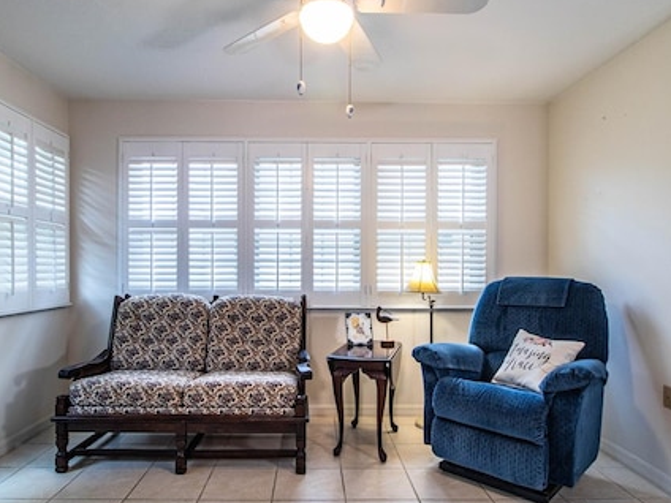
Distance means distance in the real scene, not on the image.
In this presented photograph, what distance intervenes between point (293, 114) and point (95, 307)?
7.17 ft

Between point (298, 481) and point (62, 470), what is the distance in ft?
4.53

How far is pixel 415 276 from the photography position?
3330mm

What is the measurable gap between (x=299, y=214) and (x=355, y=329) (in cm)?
102

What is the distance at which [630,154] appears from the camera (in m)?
2.87

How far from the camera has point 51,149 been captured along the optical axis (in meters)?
3.27

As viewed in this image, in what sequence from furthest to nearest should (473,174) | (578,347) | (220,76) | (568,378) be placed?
(473,174)
(220,76)
(578,347)
(568,378)

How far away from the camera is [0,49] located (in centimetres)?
275

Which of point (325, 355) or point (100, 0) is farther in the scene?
point (325, 355)

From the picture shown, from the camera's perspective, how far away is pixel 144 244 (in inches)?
139

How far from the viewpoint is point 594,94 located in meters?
3.23

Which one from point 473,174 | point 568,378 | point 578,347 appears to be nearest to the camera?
point 568,378

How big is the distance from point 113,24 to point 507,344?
2961 mm

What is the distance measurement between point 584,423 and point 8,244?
11.4 feet

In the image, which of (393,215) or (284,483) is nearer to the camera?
(284,483)

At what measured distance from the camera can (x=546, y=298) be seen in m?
2.90

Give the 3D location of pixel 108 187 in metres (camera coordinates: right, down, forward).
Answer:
(-1.80, -0.50, 3.54)

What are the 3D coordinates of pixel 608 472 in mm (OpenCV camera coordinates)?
(1606, 1312, 2715)

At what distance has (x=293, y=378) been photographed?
280 cm

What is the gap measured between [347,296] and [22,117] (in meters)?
2.57

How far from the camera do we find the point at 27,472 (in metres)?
2.49

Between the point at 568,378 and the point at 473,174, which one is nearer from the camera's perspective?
the point at 568,378

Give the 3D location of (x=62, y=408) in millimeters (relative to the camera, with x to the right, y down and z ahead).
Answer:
(-1602, 926, 2531)
